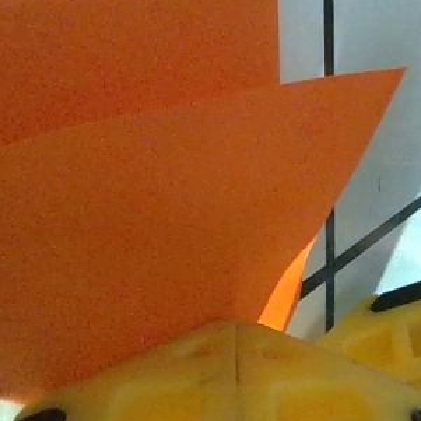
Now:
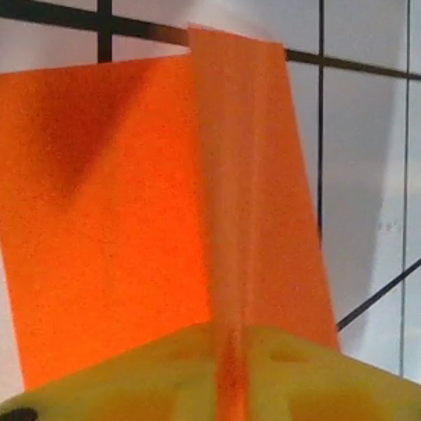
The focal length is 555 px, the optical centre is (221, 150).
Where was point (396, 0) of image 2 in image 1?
out of view
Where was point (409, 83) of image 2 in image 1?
out of view
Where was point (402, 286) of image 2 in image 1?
out of view
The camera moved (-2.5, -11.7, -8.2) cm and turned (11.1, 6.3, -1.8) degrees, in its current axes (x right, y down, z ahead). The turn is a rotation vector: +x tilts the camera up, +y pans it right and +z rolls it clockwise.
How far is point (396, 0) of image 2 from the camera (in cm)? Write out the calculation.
Same point in image 1: out of view, so can't triangulate
Depth: about 25.4 cm
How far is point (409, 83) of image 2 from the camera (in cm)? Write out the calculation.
Same point in image 1: out of view, so can't triangulate
Depth: about 27.3 cm
